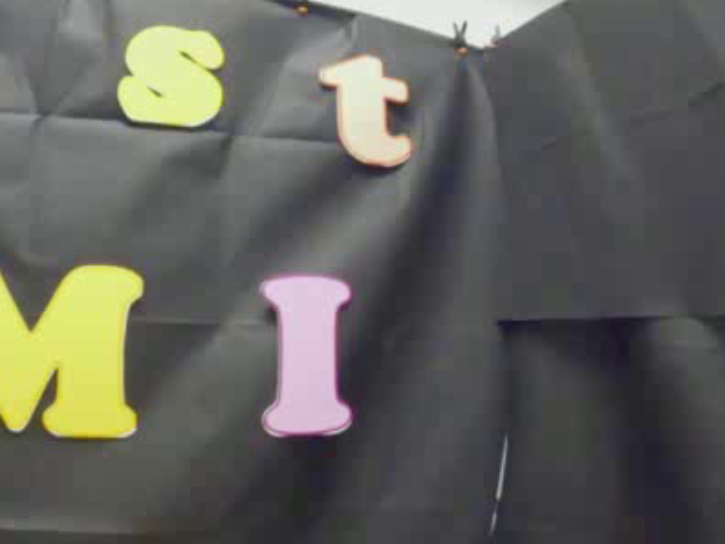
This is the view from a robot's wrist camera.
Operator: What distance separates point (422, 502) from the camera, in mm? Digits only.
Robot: 1027
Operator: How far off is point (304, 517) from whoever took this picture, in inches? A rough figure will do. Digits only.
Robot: 37
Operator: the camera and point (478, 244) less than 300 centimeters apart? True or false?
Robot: True.
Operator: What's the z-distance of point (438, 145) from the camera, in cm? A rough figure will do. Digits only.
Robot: 118
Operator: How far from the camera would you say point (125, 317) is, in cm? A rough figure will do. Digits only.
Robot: 87
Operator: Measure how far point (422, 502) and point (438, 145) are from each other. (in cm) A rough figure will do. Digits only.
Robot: 79
